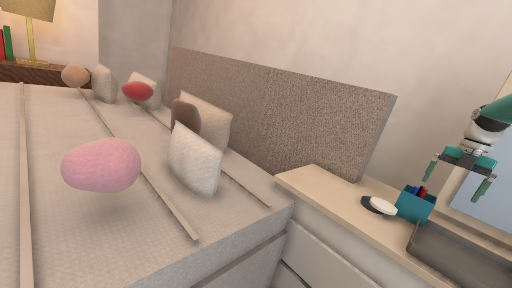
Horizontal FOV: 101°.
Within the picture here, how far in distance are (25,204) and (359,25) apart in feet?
5.741

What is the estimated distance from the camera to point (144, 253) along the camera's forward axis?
46.2 centimetres

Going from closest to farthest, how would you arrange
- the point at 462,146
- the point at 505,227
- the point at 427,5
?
the point at 462,146, the point at 505,227, the point at 427,5

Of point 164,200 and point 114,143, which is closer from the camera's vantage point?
point 114,143

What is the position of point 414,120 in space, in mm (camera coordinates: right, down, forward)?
(909, -135, 1218)

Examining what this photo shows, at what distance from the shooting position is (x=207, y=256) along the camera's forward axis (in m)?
0.539

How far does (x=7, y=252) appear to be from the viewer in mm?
399

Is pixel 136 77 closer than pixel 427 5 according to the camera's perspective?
No

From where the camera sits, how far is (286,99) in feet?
3.786

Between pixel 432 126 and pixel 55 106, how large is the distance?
2.042m

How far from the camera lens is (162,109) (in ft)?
5.130

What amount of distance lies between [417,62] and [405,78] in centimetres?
9.5

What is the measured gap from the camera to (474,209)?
74.6cm

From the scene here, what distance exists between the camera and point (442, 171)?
45.30 inches

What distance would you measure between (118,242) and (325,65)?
1569mm

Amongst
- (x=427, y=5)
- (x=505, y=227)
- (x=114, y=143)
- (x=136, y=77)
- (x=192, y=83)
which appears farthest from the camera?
(x=192, y=83)

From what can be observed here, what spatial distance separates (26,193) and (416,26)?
1775 mm

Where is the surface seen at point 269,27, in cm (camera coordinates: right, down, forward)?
(11.9, -103.0, 187.8)

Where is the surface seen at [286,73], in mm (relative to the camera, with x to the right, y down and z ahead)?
(164, -379, 1141)

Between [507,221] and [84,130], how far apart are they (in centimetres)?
164.0

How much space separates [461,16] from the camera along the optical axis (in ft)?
3.463

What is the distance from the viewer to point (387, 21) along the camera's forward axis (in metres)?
1.270
